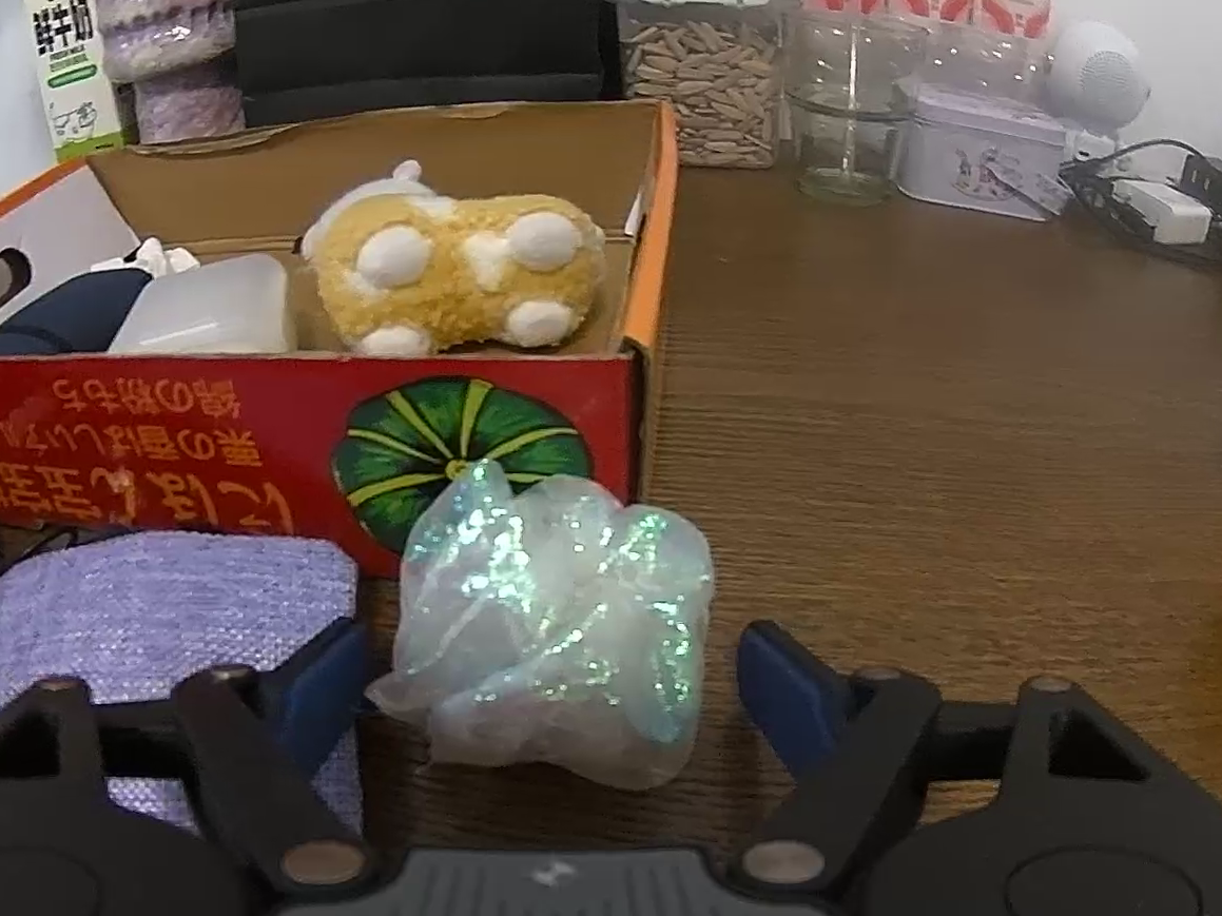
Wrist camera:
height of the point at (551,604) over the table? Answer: ~0.058 meters
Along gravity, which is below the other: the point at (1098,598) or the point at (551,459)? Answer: The point at (1098,598)
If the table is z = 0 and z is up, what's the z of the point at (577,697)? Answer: ~0.052 meters
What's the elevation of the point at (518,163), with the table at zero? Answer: ~0.043 meters
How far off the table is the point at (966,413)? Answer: ~0.000 meters
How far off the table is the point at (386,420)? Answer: ~0.055 meters
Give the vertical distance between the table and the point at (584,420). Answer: ~0.057 meters
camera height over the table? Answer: ~0.148 meters
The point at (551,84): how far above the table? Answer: ~0.055 meters
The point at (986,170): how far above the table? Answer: ~0.027 meters
